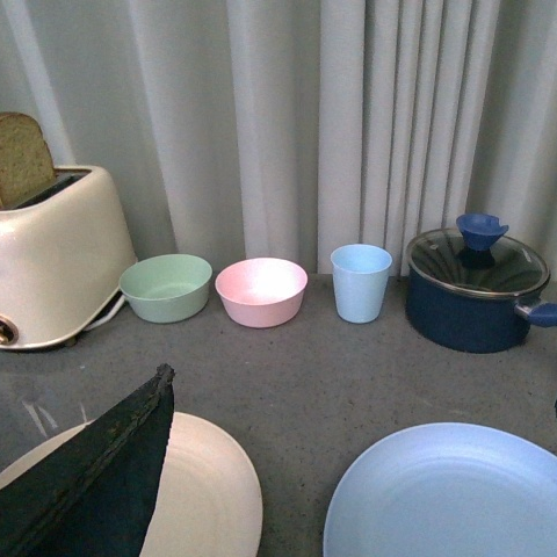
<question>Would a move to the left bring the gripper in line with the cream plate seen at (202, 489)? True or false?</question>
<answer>true</answer>
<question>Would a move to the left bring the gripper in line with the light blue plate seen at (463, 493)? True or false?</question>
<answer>false</answer>
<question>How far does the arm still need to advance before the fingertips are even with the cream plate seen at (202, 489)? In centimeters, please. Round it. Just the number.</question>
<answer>16</answer>
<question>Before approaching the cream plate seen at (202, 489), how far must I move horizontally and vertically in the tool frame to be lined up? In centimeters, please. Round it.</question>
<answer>left: 11 / down: 26</answer>
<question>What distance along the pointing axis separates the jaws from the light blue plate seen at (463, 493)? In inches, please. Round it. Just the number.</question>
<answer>6</answer>
